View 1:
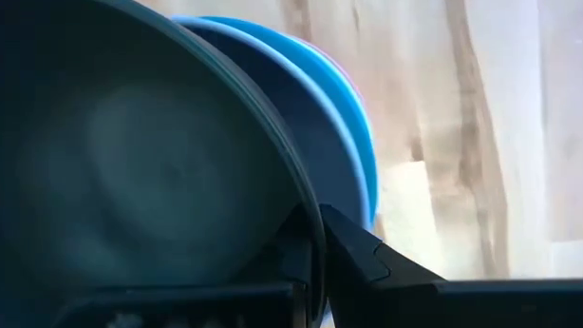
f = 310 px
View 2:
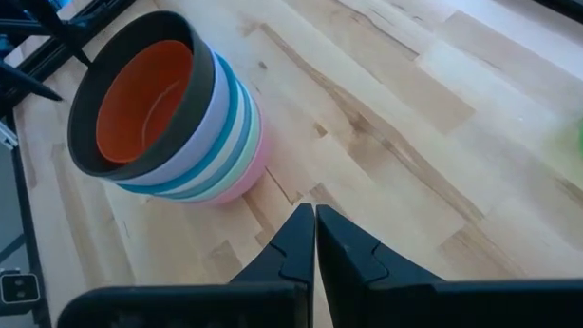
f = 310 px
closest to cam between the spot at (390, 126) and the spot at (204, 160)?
the spot at (204, 160)
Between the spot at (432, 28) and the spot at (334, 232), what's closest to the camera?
the spot at (334, 232)
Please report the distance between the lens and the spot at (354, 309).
about 6.9 cm
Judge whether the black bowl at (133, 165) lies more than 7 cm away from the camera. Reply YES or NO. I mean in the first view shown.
YES
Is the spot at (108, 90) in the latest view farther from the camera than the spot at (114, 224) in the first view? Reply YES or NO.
YES
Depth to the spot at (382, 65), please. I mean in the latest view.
about 38.2 cm
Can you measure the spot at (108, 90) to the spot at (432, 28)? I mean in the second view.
about 37.0 cm
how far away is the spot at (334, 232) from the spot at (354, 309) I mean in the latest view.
about 2.1 cm
